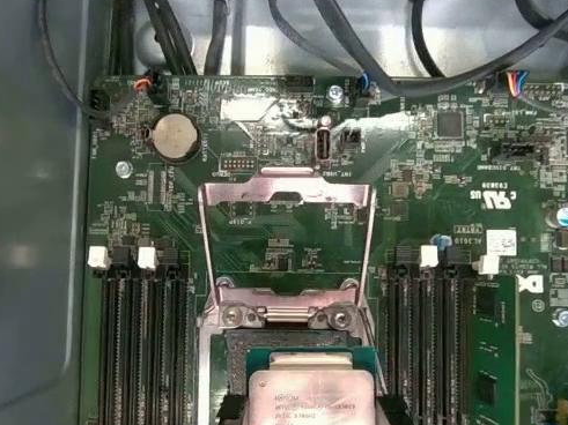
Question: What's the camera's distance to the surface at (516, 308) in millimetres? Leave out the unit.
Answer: 164

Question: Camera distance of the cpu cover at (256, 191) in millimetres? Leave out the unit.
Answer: 158

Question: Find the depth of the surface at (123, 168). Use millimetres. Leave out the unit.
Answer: 207

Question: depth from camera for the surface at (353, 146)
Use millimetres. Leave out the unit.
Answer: 204

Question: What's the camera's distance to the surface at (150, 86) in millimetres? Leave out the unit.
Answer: 195

